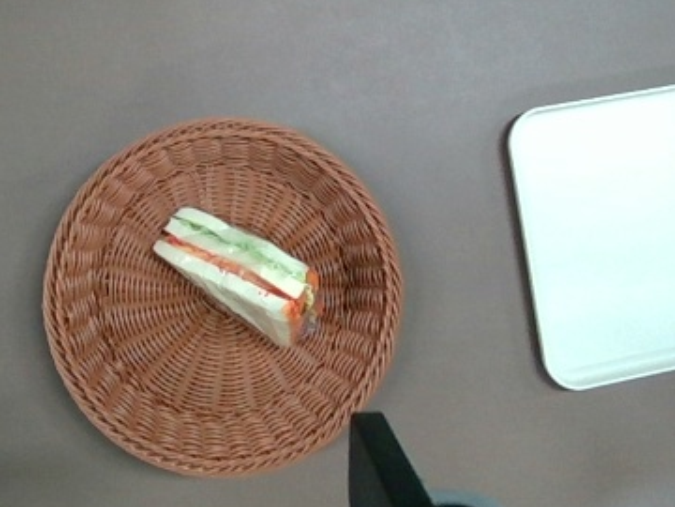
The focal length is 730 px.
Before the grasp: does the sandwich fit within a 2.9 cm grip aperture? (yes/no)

No

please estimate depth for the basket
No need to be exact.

62 cm from the camera.

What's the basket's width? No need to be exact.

Probably around 29 cm.

